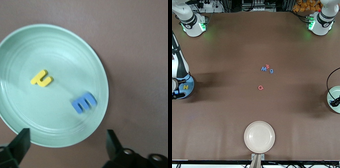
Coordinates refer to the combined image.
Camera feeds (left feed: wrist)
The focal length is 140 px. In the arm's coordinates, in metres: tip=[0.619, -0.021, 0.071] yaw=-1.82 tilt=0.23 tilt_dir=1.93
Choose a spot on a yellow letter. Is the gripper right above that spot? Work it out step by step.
Yellow letter: pixel (41, 78)
Spot straight below the gripper: (78, 113)
Offset right in the picture ≈ -0.062 m
Offset up in the picture ≈ 0.058 m
Picture right, in the arm's axes = (cos(yaw), sin(yaw)) = (cos(-1.82), sin(-1.82)) = (-0.247, -0.969)
Picture up, in the arm's axes = (-sin(yaw), cos(yaw)) = (0.969, -0.247)
Move = offset right · picture right + offset up · picture up = -0.062 · (-0.247, -0.969) + 0.058 · (0.969, -0.247) = (0.072, 0.046) m
Target = tip + move = (0.619, -0.021) + (0.072, 0.046) = (0.691, 0.025) m
Length of the move = √(0.072² + 0.046²) = 0.085 m
Lined up (within 0.02 m)? 0.085 ≥ 0.02, so no
